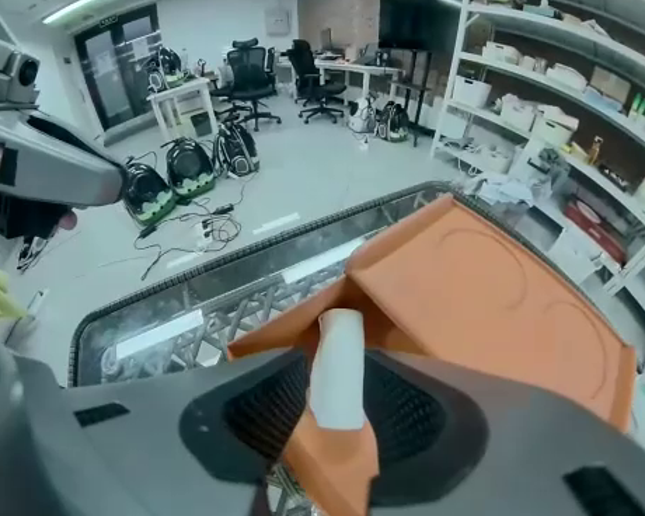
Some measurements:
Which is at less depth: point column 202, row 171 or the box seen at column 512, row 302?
The box seen at column 512, row 302
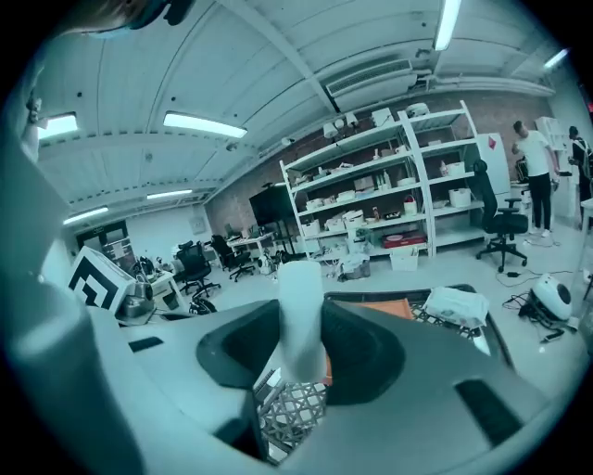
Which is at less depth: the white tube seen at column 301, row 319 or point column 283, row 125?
The white tube seen at column 301, row 319
